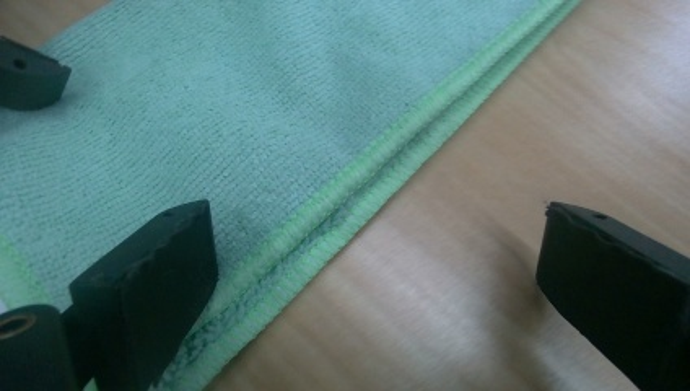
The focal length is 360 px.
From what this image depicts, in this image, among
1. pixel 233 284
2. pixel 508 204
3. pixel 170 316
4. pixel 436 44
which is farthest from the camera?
pixel 436 44

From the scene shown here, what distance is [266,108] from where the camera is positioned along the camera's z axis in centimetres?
10.7

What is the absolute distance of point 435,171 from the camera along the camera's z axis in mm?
114

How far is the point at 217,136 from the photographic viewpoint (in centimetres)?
10.2

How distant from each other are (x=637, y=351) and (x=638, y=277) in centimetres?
1.4

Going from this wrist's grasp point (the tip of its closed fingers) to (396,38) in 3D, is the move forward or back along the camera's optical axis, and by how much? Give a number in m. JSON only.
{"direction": "forward", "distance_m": 0.019}

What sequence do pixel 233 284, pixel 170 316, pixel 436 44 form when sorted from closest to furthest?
pixel 170 316, pixel 233 284, pixel 436 44

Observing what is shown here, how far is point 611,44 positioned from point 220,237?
16.1cm

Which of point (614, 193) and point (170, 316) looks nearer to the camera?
point (170, 316)

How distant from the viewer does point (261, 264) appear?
0.092 m

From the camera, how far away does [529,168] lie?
0.378 ft

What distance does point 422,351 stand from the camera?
0.304 feet

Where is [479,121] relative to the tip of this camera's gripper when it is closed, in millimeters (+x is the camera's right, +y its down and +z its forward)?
(38, -32, 10)

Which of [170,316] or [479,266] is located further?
[479,266]

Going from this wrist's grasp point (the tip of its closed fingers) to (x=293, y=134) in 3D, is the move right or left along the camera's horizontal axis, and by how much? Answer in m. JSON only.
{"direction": "left", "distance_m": 0.024}

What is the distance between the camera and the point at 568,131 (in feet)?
0.398

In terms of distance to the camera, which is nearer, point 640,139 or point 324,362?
point 324,362

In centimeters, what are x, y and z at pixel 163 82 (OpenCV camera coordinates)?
(-5.7, -3.6, 11.2)

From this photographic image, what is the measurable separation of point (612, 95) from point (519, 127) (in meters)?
0.040

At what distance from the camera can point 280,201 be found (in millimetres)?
95

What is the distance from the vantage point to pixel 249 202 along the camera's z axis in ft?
0.311

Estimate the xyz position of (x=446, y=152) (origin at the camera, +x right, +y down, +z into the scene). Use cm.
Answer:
(3.4, -1.4, 11.7)

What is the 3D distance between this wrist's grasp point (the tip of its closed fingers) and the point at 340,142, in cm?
2.5

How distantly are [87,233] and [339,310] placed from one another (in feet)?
0.226

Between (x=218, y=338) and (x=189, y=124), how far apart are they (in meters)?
0.061

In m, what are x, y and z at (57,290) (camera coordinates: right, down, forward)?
(-0.069, 0.023, 0.085)

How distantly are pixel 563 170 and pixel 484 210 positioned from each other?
0.032m
